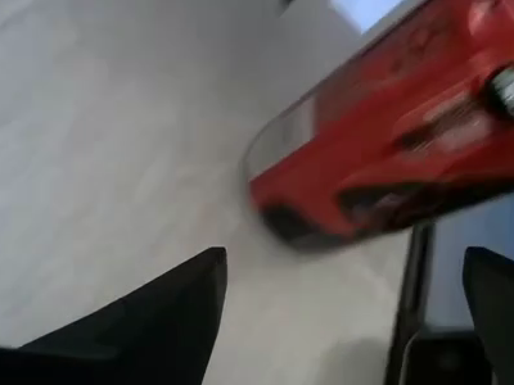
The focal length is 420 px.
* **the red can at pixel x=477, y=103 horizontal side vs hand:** right
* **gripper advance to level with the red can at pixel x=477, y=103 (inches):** 0.2
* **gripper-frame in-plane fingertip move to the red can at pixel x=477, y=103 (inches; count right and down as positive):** 1.3, -1.6
